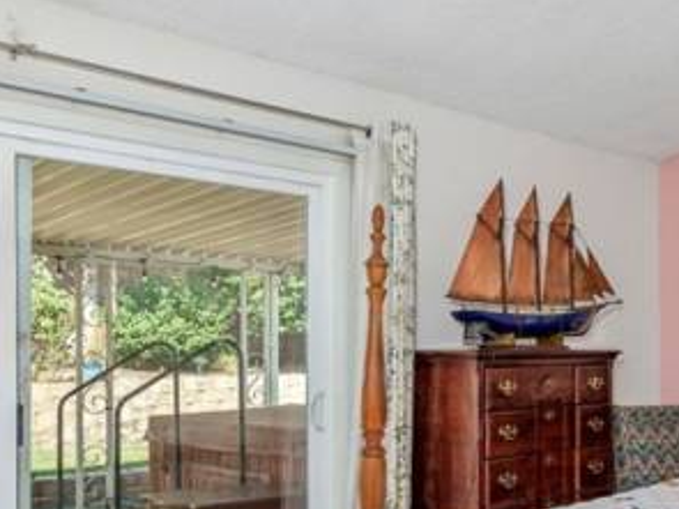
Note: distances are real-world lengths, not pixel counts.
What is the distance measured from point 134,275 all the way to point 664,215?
3132 millimetres

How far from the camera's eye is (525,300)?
4.22 metres

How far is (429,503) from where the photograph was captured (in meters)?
3.94

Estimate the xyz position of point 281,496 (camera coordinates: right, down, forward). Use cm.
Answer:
(-22, 100, 392)

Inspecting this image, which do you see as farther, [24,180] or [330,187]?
[330,187]

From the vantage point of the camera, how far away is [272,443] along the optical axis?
3909mm

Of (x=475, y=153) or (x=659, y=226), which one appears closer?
(x=475, y=153)

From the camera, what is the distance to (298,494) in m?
3.95

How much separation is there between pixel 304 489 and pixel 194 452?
510 millimetres

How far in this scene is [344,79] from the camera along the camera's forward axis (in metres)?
4.00

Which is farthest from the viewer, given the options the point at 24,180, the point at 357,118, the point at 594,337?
the point at 594,337

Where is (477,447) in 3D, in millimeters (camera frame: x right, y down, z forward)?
(564, 792, 3757)

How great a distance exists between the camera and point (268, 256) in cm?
395

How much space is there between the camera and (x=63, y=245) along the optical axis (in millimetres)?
3476

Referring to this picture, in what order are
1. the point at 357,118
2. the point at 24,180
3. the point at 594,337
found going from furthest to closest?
the point at 594,337 → the point at 357,118 → the point at 24,180

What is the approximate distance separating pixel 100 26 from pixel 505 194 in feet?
6.53

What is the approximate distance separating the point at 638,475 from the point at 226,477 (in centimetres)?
207

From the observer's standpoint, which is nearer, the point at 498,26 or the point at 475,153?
the point at 498,26

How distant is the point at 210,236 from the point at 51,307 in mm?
666

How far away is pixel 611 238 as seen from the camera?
5.05 meters

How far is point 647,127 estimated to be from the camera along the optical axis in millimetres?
4799

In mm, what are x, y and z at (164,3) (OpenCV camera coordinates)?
(-535, -808, 3337)

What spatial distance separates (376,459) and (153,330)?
1324 millimetres
